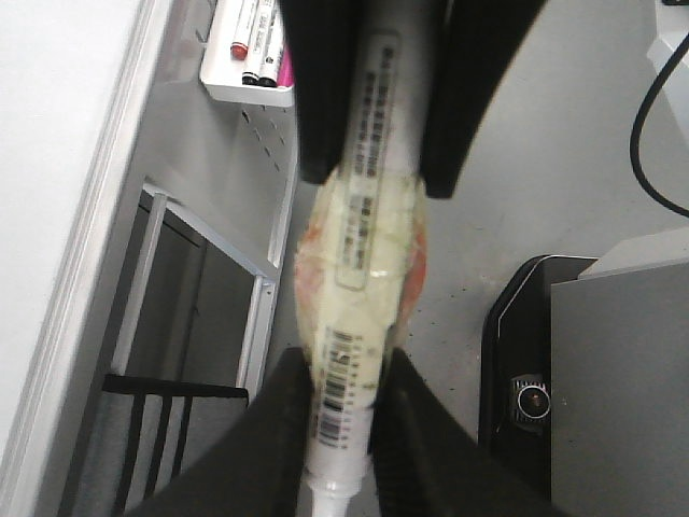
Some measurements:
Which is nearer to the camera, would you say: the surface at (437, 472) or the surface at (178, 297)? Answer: the surface at (437, 472)
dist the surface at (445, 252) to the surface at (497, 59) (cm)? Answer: 102 centimeters
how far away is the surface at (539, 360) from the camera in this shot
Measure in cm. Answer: 86 centimeters
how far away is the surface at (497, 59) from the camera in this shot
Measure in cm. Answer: 8 centimeters
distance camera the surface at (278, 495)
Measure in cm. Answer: 6 centimeters
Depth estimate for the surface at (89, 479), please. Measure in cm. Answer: 34 centimeters
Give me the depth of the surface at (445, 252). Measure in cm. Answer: 108 centimeters
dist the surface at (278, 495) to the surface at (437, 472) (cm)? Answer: 2 centimeters
